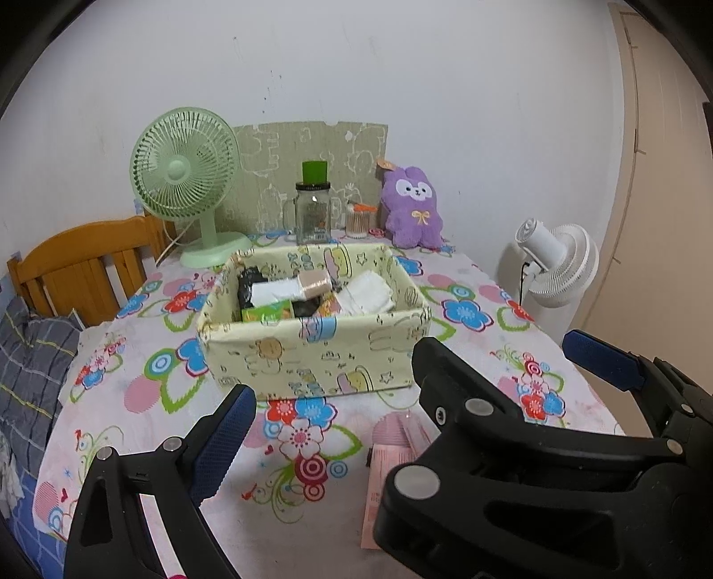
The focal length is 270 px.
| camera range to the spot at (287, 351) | 8 inches |
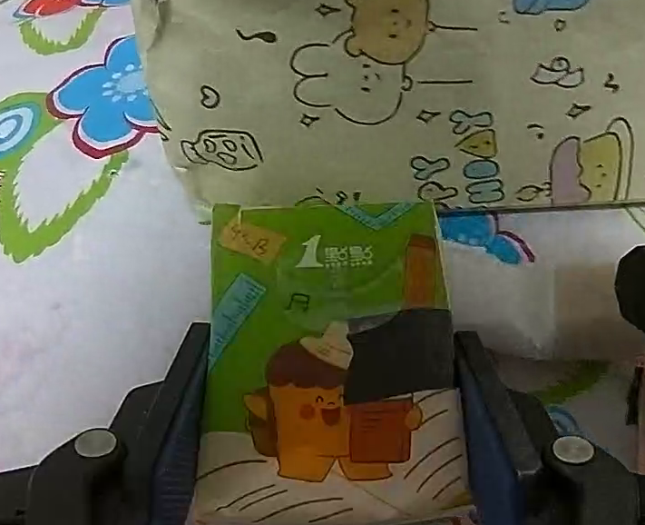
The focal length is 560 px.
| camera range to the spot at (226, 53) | 5 inches |
